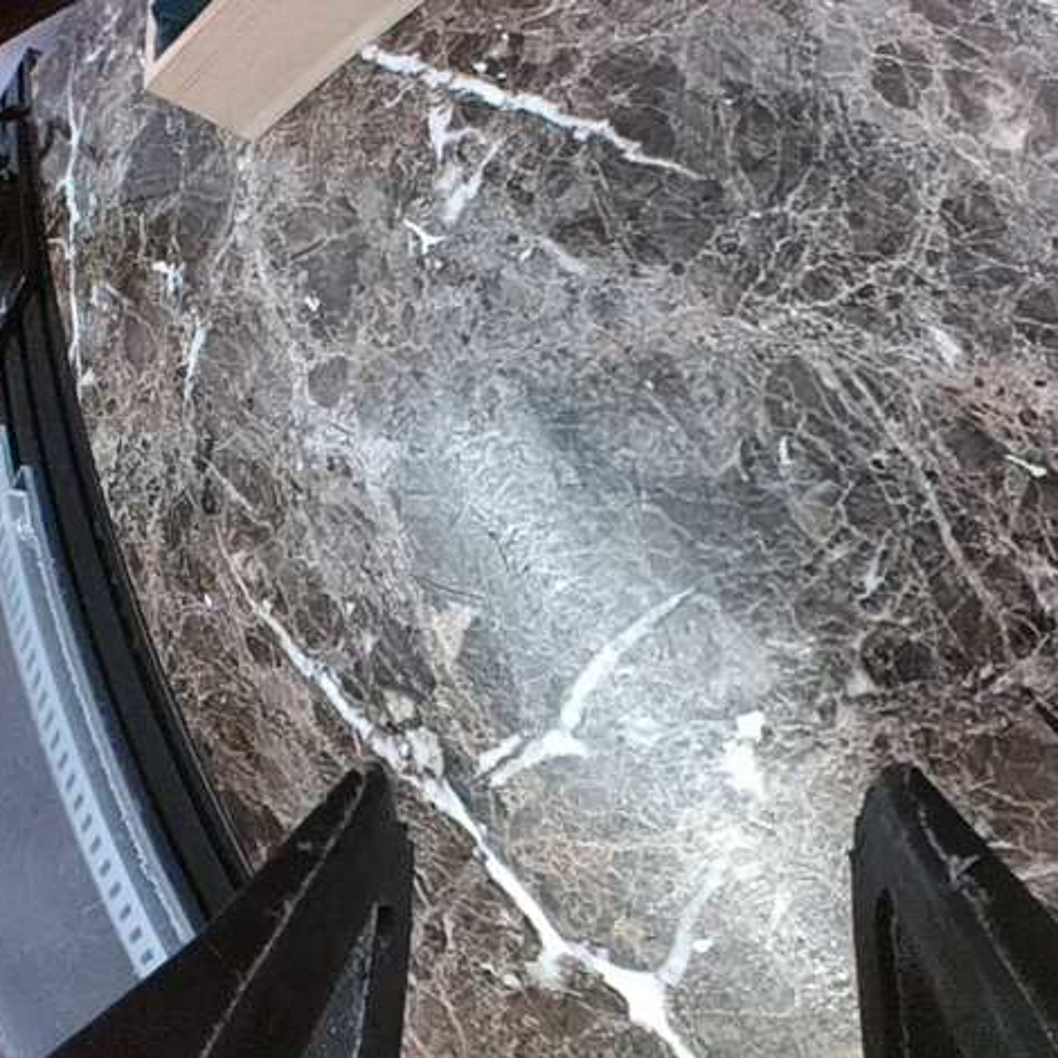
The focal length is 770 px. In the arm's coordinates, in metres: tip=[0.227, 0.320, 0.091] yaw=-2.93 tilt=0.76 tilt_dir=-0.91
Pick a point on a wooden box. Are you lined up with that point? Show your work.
Wooden box: at (248, 57)
Where the gripper would land if it went straight down: (789, 709)
Error right in the image ≈ -0.161 m
Error up in the image ≈ 0.199 m
Image right, in the arm's axes = (cos(yaw), sin(yaw)) = (cos(-2.93), sin(-2.93)) = (-0.978, -0.210)
Image up, in the arm's axes = (-sin(yaw), cos(yaw)) = (0.210, -0.978)
Move = error right · image right + error up · image up = -0.161 · (-0.978, -0.210) + 0.199 · (0.210, -0.978) = (0.199, -0.161) m
Target = tip + move = (0.227, 0.320) + (0.199, -0.161) = (0.426, 0.159) m
Distance to move = √(0.199² + (-0.161)²) = 0.256 m
Lined up (within 0.02 m)? 0.256 ≥ 0.02, so no
